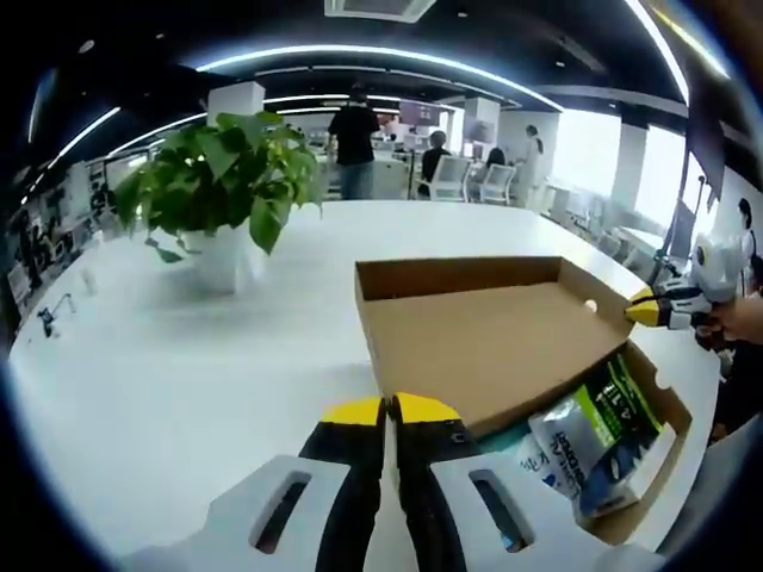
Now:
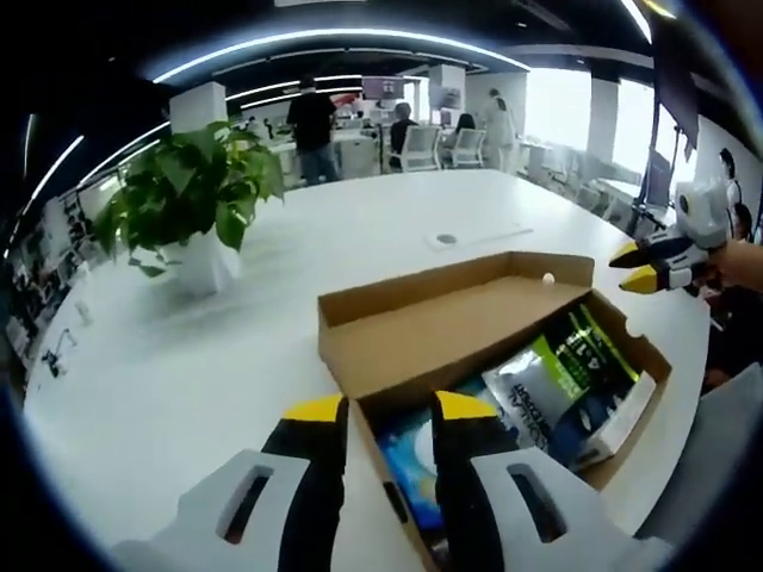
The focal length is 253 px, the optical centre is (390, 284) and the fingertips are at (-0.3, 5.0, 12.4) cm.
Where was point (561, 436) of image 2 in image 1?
[593, 484]
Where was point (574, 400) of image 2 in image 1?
[607, 449]
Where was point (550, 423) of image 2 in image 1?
[584, 471]
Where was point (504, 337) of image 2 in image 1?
[550, 383]
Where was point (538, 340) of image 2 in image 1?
[579, 389]
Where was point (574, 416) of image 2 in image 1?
[605, 464]
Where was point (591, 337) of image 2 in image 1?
[625, 388]
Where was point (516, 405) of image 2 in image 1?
[557, 453]
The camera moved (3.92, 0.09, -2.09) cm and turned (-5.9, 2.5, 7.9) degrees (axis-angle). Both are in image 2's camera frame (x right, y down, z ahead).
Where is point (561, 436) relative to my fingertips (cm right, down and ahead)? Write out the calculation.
In image 1: (593, 484)
Lens distortion: too large to triangulate
Depth by eye ≈ 14.6 cm
Right of the camera ≈ 14.4 cm
Down from the camera ≈ 12.9 cm
Offset = (right, down, depth) - fingertips = (14.4, 12.9, 14.6) - (-0.3, 5.0, 12.4) = (14.7, 7.9, 2.2) cm
Between the fingers? no
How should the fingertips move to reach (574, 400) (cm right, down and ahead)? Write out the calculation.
In image 1: (607, 449)
Lens distortion: too large to triangulate
Depth by eye ≈ 16.4 cm
Right of the camera ≈ 16.5 cm
Down from the camera ≈ 10.5 cm
Offset = (right, down, depth) - fingertips = (16.5, 10.5, 16.4) - (-0.3, 5.0, 12.4) = (16.8, 5.5, 4.0) cm
Between the fingers? no
